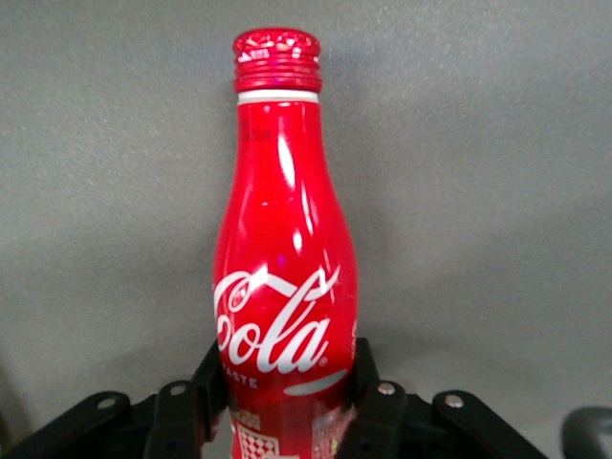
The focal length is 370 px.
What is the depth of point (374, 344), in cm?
16.7
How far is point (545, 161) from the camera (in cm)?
15.0
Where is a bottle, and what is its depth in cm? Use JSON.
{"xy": [285, 268], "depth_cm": 10.4}
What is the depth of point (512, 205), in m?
0.154
